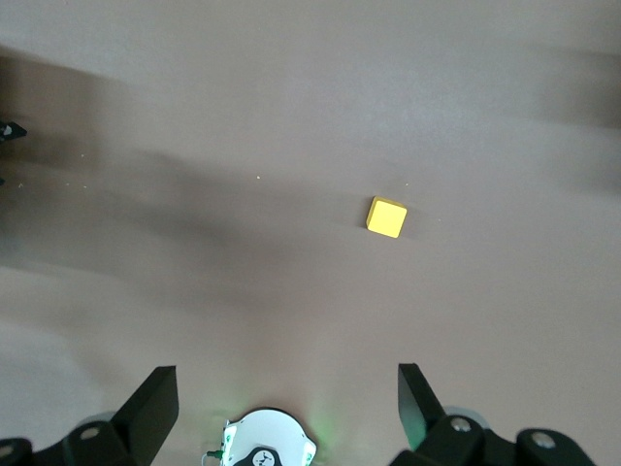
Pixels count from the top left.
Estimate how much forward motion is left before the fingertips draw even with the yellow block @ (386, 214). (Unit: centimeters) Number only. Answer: 42.7
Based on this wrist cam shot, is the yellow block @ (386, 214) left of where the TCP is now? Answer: No.
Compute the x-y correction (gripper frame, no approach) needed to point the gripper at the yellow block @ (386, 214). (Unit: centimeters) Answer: 12.9 right, 4.2 up
